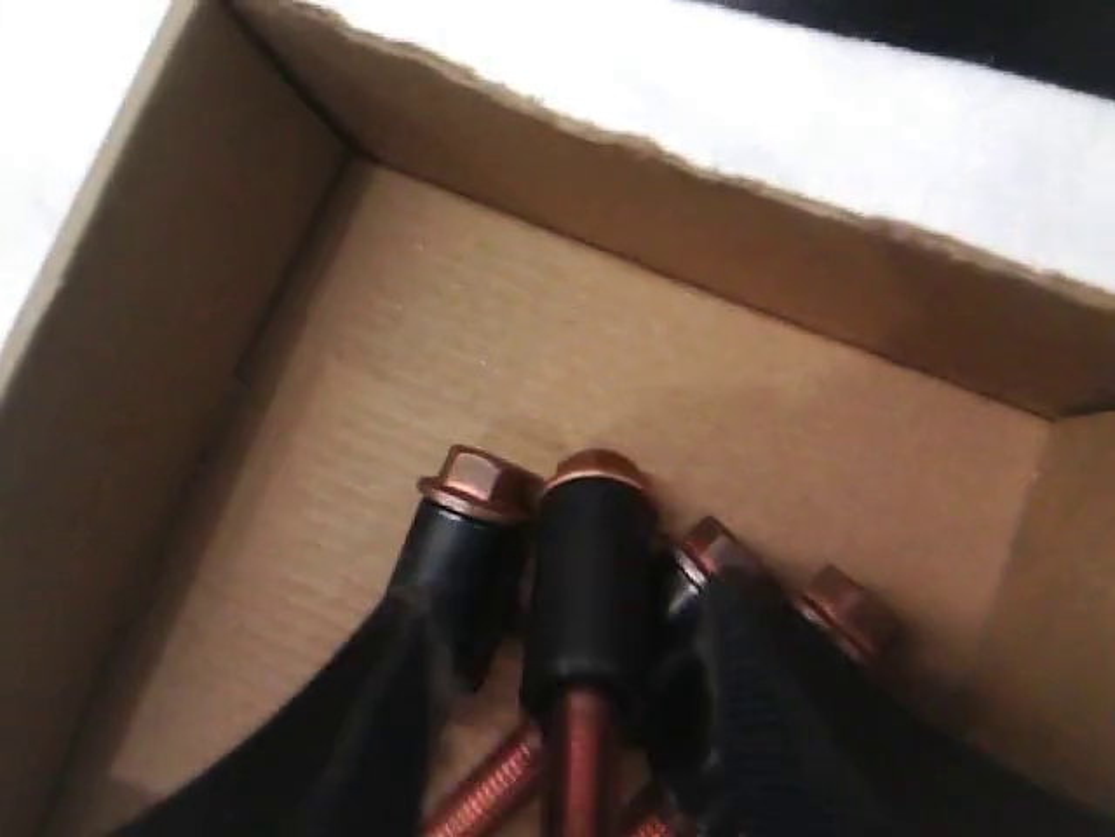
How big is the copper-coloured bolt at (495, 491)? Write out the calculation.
Real size ≈ 1.6 cm
Endpoints: (441, 469), (532, 506)
Size in the image = √((532 - 441)² + (506 - 469)²) = 98 px
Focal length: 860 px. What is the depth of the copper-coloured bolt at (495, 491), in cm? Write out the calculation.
Distance = focal length × real size / size in the image = 860 × 1.6 / 98 = 14.0 cm
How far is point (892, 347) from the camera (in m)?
0.137
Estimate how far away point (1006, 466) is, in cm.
14.1
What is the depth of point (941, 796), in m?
0.065
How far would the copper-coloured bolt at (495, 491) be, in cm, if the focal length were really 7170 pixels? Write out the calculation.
Distance = focal length × real size / size in the image = 7170 × 1.6 / 98 = 117.1 cm
